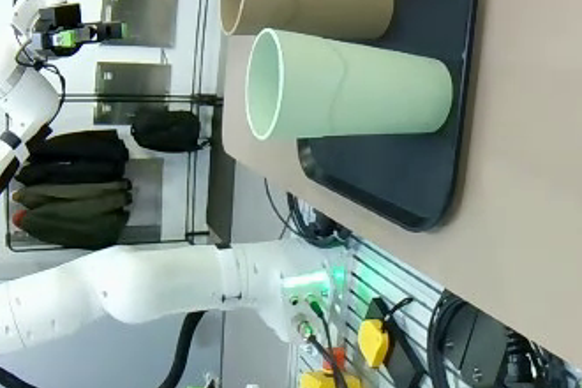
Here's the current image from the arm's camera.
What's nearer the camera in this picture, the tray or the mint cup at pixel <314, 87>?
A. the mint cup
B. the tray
A. the mint cup
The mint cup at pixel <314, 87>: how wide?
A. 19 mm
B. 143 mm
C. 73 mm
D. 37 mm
C. 73 mm
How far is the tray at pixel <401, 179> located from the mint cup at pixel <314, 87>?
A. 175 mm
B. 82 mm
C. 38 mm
A. 175 mm
